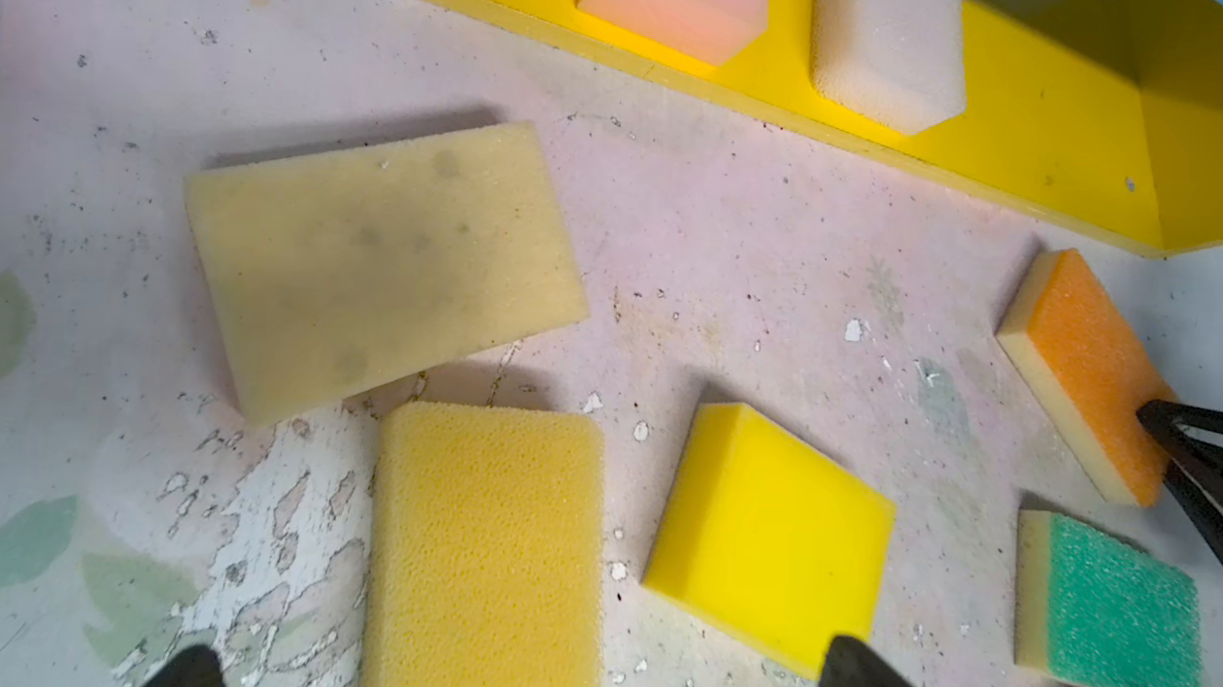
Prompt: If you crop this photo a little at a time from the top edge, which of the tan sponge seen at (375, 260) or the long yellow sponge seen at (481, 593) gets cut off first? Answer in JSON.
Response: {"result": "the tan sponge"}

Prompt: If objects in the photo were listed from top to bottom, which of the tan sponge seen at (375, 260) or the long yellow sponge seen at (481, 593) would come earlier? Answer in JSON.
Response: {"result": "the tan sponge"}

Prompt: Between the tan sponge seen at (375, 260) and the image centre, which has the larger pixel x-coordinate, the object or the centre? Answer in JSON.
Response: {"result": "the centre"}

